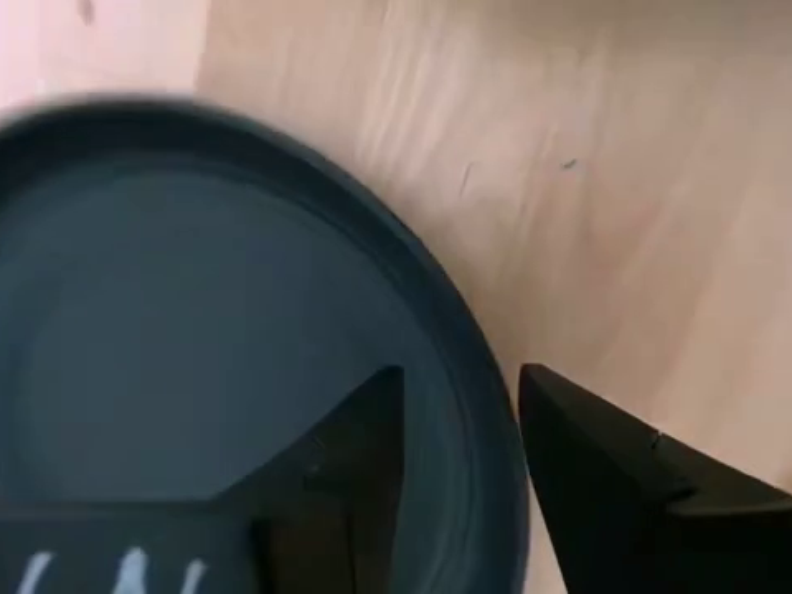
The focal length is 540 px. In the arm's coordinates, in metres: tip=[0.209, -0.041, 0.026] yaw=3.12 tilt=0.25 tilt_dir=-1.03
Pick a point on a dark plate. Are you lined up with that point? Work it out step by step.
Dark plate: pixel (152, 281)
Spot straight below the gripper: (464, 359)
Error right in the image ≈ -0.089 m
Error up in the image ≈ 0.019 m
Image right, in the arm's axes = (cos(yaw), sin(yaw)) = (cos(3.12), sin(3.12)) = (-1.000, 0.022)
Image up, in the arm's axes = (-sin(yaw), cos(yaw)) = (-0.022, -1.000)
Move = error right × image right + error up × image up = -0.089 × (-1.000, 0.022) + 0.019 × (-0.022, -1.000) = (0.089, -0.021) m
New position = tip + move = (0.209, -0.041) + (0.089, -0.021) = (0.298, -0.062) m
Length of the move = √(0.089² + (-0.021)²) = 0.091 m
Lined up (within 0.02 m)? 0.091 ≥ 0.02, so no
